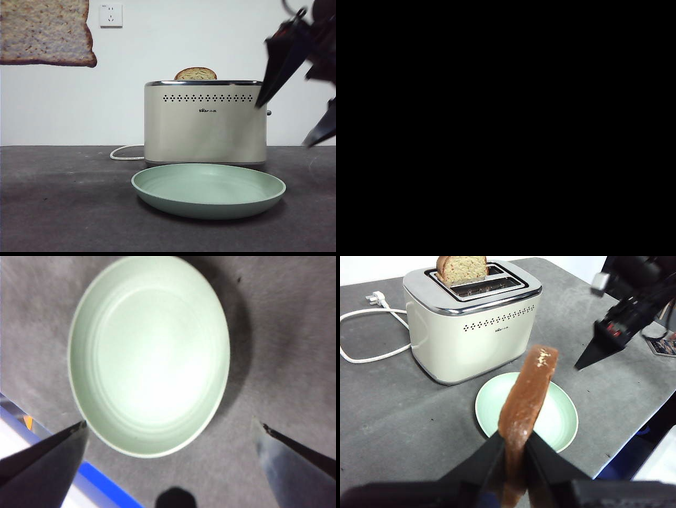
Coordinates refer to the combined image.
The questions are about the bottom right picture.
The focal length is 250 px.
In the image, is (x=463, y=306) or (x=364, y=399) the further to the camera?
(x=364, y=399)

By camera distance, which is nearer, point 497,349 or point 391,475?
point 391,475

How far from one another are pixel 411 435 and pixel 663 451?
485 millimetres

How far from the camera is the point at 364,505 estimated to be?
0.05m

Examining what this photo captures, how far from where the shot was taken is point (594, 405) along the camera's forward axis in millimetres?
545

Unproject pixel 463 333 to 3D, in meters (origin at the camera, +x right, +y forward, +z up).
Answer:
(-0.074, 0.414, 0.080)

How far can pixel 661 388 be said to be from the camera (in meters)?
0.63

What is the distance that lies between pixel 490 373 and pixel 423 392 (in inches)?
5.84

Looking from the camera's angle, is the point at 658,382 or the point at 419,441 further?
the point at 658,382

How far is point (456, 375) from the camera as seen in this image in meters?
0.49

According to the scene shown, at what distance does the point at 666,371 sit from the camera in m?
0.68

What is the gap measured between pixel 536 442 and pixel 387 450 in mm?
366

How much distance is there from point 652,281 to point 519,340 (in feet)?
0.86

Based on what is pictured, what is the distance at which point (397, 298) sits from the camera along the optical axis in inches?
27.81

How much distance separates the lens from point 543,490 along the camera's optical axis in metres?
0.08

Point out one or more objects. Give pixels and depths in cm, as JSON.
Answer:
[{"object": "bread", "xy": [524, 402], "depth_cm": 11.1}]

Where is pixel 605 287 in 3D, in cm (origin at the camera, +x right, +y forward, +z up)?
(15.5, 39.4, 15.0)

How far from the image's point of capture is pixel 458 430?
0.45 metres
